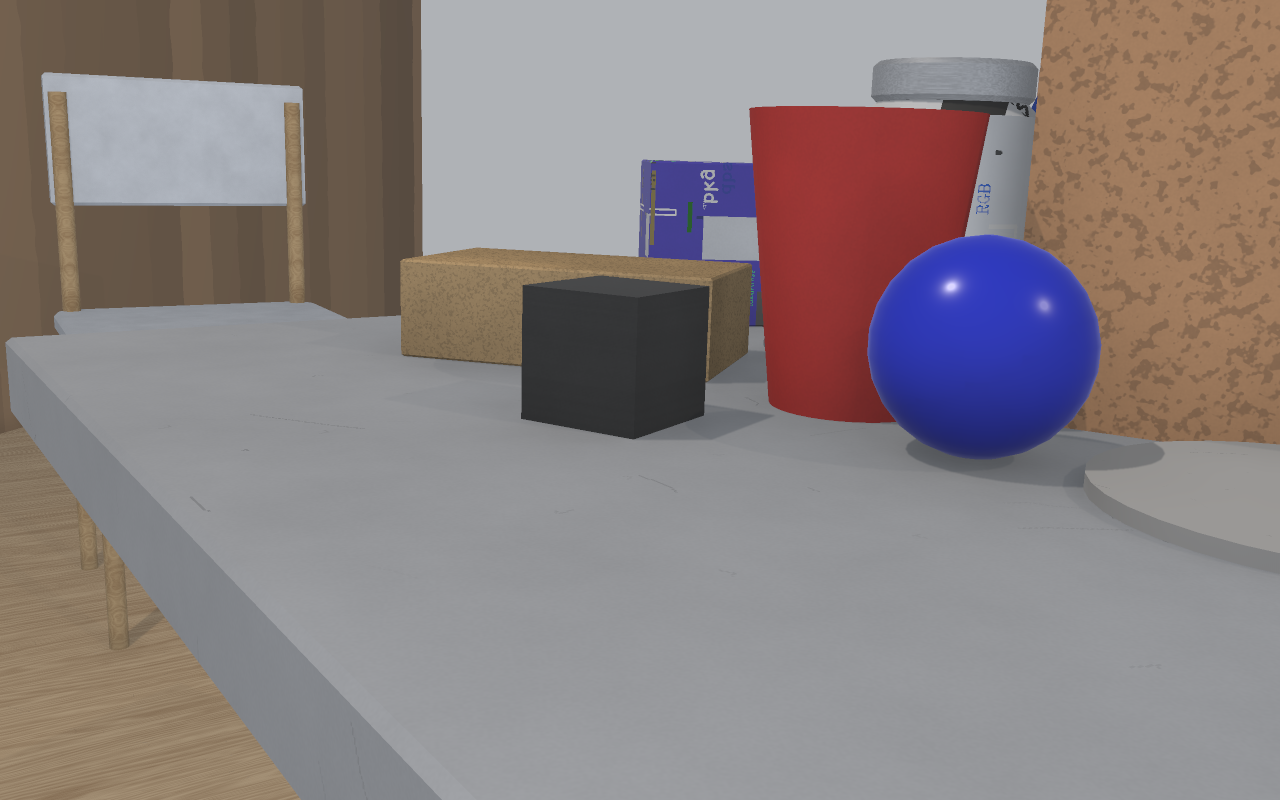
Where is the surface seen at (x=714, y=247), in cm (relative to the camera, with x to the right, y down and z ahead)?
(3.3, -6.7, 51.4)

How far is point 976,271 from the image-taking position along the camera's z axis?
27.8 centimetres

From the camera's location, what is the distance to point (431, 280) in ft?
1.36

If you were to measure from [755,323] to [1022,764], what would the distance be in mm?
381

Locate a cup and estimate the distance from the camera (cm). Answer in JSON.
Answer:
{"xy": [848, 235], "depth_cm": 32.3}

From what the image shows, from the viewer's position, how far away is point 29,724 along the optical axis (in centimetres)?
153.0

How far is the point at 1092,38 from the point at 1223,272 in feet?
0.24

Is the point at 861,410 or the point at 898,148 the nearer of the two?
the point at 898,148

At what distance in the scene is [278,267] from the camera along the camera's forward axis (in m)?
4.20

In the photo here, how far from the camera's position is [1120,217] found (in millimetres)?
324

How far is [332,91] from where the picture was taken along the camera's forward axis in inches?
175.87

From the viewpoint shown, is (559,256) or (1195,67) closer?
(1195,67)

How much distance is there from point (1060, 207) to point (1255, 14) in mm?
67

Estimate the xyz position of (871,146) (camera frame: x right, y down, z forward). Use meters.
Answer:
(0.062, -0.068, 0.315)

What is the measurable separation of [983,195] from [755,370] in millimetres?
107

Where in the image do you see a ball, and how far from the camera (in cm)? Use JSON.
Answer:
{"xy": [984, 347], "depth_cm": 27.2}

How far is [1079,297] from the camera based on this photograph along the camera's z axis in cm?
28.0

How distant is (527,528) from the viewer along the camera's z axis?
0.773ft

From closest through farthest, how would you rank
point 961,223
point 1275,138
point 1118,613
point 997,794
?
1. point 997,794
2. point 1118,613
3. point 1275,138
4. point 961,223
